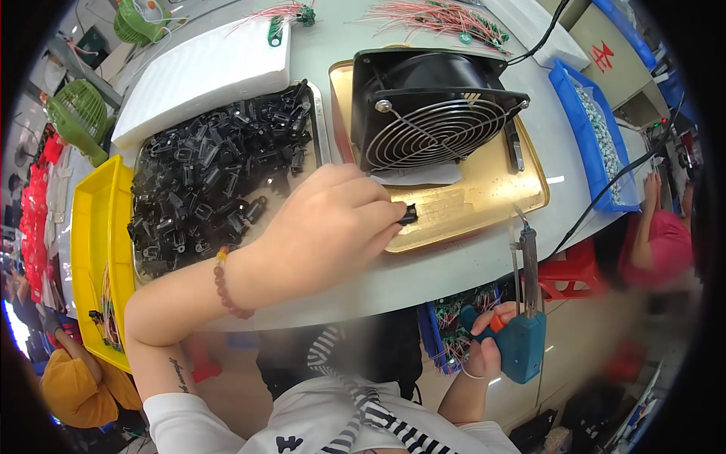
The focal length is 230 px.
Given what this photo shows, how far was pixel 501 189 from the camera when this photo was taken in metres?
0.222

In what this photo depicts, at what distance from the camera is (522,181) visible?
225 mm

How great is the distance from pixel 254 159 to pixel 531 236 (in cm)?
29.5

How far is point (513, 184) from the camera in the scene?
22.4 centimetres

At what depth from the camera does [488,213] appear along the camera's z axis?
0.218m

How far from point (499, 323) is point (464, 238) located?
4.72 inches

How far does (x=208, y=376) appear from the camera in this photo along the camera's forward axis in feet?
2.783

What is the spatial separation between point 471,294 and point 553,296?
0.877m

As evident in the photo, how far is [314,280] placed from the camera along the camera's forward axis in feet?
0.486

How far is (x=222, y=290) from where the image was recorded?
147mm

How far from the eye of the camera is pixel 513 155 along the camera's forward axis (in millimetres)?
229

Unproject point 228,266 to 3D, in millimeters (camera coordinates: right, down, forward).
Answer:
(-96, 32, 156)

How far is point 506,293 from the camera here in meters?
0.978

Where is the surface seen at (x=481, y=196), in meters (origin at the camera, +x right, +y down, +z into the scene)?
(0.135, -0.029, 0.221)

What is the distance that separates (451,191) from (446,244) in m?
0.081

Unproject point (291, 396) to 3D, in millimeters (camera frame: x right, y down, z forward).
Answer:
(-112, 306, 318)

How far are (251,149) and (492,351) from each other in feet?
1.203
